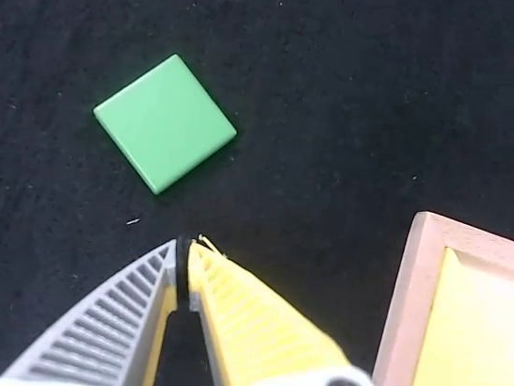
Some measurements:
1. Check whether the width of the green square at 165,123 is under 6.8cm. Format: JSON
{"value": true}
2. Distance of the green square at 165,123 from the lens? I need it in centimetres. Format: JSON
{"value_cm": 14.4}
